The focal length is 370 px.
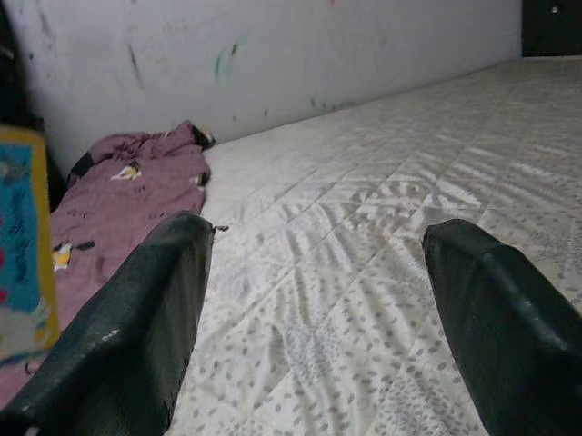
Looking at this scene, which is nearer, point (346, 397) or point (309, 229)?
point (346, 397)

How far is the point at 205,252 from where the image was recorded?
0.308ft

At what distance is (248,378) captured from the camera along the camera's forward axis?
0.34 m

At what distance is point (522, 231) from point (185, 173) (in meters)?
0.78

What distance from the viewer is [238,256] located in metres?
0.56

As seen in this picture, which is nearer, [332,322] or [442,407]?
[442,407]

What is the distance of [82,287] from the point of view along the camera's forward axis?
529 mm

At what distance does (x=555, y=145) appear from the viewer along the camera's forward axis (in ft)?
2.09

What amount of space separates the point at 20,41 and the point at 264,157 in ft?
2.94

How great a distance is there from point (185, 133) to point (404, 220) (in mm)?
930

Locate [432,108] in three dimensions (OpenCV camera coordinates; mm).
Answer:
(416, -310, 1087)

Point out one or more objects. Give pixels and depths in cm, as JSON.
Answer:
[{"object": "book", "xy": [21, 246], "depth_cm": 25.4}]

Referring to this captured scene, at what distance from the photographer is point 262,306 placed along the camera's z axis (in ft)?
1.43

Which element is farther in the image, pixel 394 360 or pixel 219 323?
pixel 219 323

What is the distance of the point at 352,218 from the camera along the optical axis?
0.58 m

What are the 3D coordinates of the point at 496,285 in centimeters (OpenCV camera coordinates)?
(3.9, 1.4, 6.9)

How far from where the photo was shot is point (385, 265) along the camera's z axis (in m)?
0.45

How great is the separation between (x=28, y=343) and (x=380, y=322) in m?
0.29
